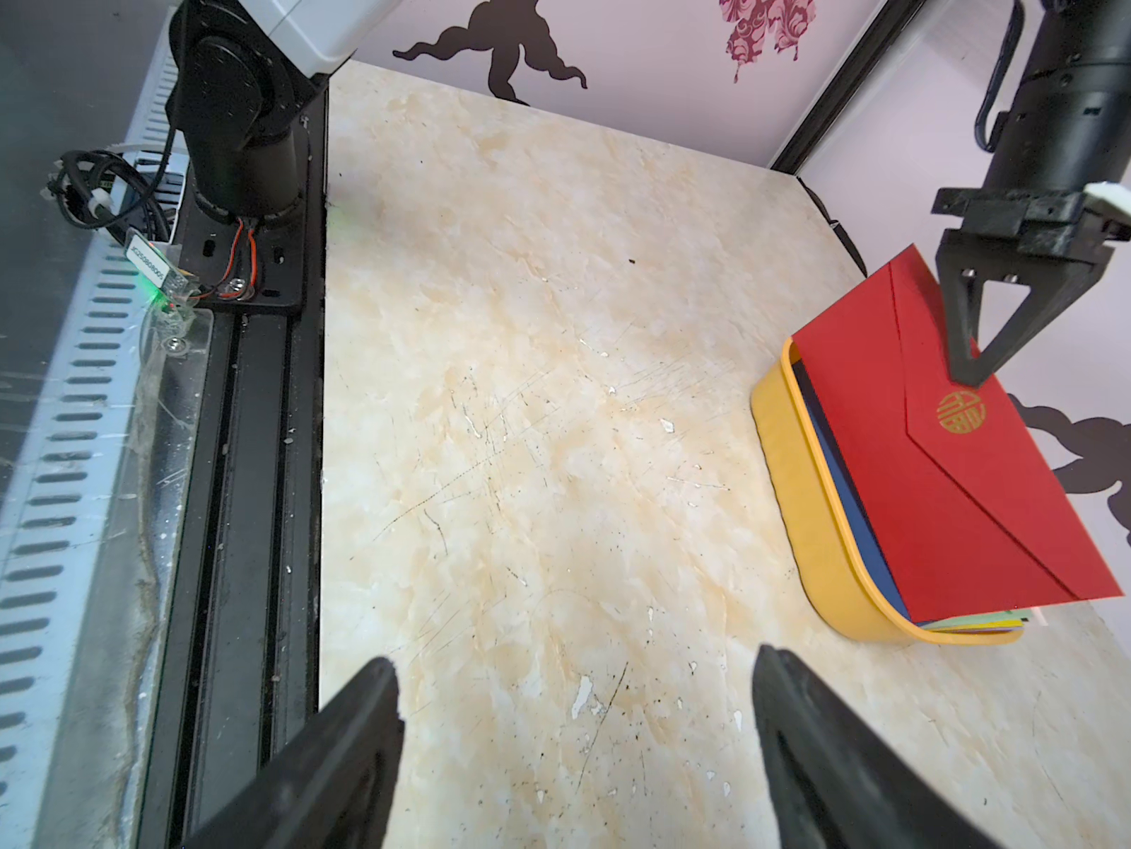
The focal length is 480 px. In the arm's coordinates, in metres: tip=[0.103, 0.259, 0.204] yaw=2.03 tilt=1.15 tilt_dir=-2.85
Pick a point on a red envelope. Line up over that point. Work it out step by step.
Red envelope: pixel (985, 543)
Going straight down, the gripper lands at: (446, 753)
Offset right in the picture ≈ 0.292 m
Offset up in the picture ≈ 0.100 m
Picture right, in the arm's axes = (cos(yaw), sin(yaw)) = (cos(2.03), sin(2.03)) = (-0.443, 0.896)
Picture up, in the arm's axes = (-sin(yaw), cos(yaw)) = (-0.896, -0.443)
Move = offset right × picture right + offset up × picture up = 0.292 × (-0.443, 0.896) + 0.100 × (-0.896, -0.443) = (-0.219, 0.217) m
Target = tip + move = (0.103, 0.259) + (-0.219, 0.217) = (-0.116, 0.476) m
Distance to move = √((-0.219)² + 0.217²) = 0.308 m
Lined up before the move (within 0.02 m)? 0.308 ≥ 0.02, so no
